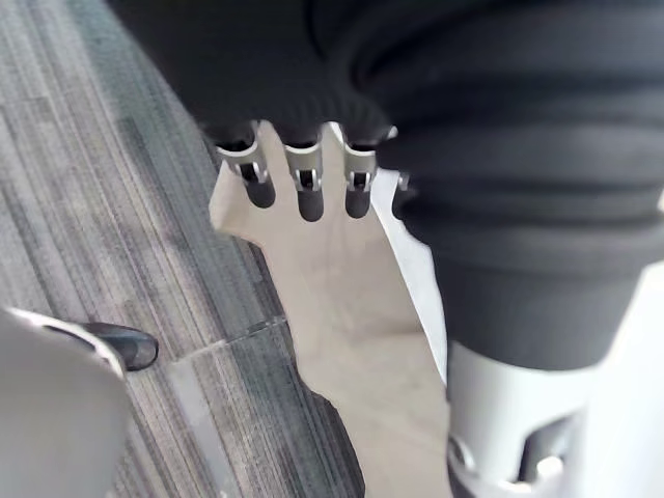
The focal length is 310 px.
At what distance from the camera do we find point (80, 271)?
1.459 ft

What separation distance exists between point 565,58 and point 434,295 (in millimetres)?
136

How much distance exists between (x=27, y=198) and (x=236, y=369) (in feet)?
1.263

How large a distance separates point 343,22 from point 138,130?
58.3 centimetres

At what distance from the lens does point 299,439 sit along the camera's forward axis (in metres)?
0.540

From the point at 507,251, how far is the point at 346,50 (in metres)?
0.044

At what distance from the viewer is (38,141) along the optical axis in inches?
17.49

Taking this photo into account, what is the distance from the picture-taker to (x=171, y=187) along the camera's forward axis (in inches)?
20.07

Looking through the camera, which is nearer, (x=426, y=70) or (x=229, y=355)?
(x=426, y=70)

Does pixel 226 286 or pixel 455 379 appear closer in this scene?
pixel 455 379

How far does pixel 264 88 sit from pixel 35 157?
0.572 metres

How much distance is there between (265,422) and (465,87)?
577 mm

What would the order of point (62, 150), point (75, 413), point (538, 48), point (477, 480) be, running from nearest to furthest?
point (538, 48)
point (477, 480)
point (75, 413)
point (62, 150)

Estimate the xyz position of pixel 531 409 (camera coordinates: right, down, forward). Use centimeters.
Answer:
(3.5, 2.7, 5.7)

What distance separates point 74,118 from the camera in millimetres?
467

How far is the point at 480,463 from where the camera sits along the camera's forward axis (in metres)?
0.065

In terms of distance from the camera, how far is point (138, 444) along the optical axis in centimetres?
45.0

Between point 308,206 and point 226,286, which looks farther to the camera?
point 226,286

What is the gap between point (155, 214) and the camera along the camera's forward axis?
49.4cm

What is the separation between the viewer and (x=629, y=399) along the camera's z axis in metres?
0.181

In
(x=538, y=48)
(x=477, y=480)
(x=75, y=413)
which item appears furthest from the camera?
(x=75, y=413)

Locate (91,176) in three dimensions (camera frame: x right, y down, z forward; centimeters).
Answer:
(-37.4, -12.7, 46.6)

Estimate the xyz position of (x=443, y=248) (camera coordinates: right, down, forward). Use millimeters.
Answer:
(18, -2, 56)
